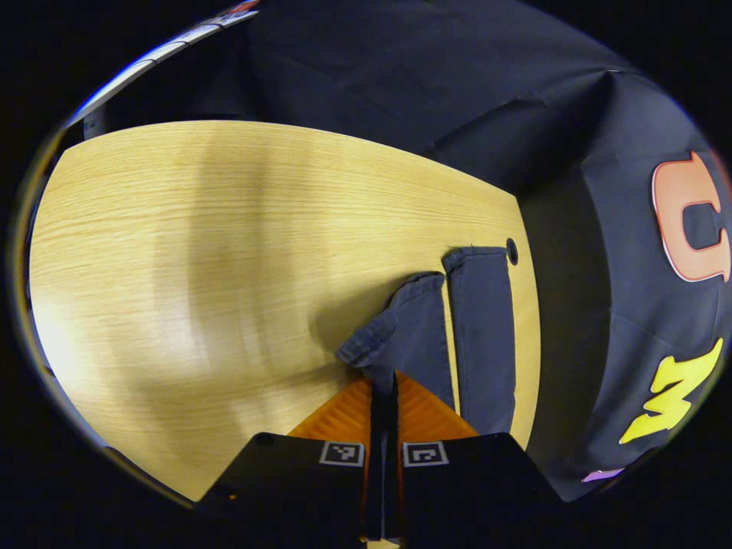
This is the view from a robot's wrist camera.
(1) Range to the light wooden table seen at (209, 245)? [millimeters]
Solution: 127 mm
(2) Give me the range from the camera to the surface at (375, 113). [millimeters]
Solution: 469 mm
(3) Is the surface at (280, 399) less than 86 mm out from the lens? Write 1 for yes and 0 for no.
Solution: 0
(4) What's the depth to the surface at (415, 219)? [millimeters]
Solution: 231 mm
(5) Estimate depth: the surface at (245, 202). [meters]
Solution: 0.142 m
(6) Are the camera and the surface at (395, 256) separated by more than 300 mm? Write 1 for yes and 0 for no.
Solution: 0
